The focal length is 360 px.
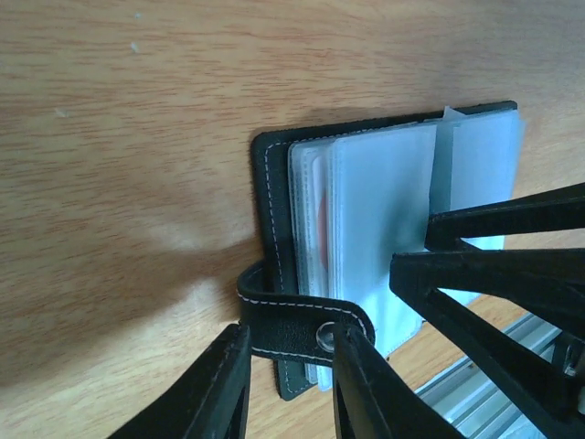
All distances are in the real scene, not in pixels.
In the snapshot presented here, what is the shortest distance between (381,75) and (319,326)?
0.09m

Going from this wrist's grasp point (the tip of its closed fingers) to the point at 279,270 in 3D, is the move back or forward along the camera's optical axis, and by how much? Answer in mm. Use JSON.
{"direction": "forward", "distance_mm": 28}

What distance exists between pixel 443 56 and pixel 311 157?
86 mm

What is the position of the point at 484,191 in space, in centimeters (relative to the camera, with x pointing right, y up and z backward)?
(9.2, 1.2, -16.7)

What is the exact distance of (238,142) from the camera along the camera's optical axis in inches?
4.26

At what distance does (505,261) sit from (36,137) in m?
0.12

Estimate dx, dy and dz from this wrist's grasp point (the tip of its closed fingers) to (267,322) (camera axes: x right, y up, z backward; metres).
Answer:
(-0.007, 0.002, -0.012)

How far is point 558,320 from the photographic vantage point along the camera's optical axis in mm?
136

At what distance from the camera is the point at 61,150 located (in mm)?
84

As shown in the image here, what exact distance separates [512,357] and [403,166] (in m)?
0.07

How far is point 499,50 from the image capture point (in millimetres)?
172

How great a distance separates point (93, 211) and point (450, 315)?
0.11m

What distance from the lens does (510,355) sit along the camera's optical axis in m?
0.11

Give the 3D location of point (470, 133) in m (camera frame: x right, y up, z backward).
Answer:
(0.077, 0.036, -0.151)

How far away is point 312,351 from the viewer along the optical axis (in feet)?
0.35

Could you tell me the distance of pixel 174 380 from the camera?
11.5cm

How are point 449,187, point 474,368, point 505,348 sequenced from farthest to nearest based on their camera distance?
1. point 474,368
2. point 449,187
3. point 505,348

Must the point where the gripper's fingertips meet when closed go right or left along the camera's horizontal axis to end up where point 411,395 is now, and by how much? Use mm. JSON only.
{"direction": "right", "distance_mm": 20}

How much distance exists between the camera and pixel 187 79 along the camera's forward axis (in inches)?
3.77

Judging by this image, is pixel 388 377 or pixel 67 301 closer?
pixel 388 377

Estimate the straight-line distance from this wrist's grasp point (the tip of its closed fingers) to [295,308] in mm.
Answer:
12

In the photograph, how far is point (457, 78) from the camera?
6.26 inches

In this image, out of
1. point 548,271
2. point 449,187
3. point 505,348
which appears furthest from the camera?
point 449,187

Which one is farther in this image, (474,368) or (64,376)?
(474,368)

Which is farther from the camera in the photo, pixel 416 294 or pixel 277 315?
pixel 416 294

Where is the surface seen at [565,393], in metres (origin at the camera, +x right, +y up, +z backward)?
(0.082, -0.053, -0.106)

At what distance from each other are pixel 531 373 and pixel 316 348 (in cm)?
6.8
